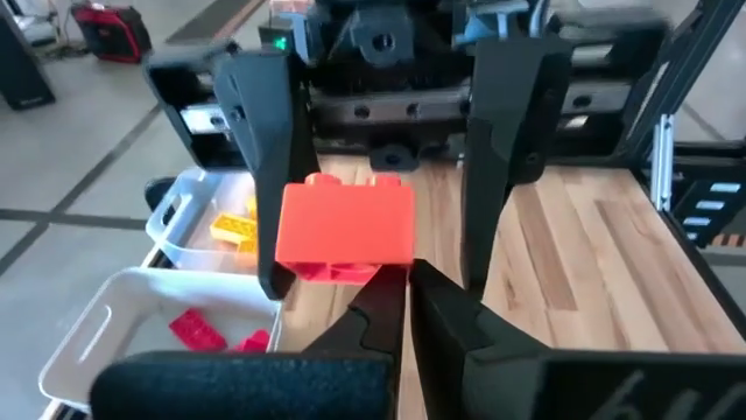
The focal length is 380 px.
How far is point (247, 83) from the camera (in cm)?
13.0
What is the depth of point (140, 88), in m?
2.704
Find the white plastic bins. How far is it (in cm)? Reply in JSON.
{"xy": [82, 340], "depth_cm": 36.5}
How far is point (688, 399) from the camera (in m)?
0.038
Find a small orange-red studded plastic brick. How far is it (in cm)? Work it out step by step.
Location: (346, 228)
Edge pixels: (278, 226), (413, 232)
Size in the image = sqrt((413 - 278)**2 + (232 - 226)**2) = 135 px
Physical size ~ 3.6 cm
Depth = focal length * physical size / size in the image = 380 * 3.6 / 135 = 10.1 cm
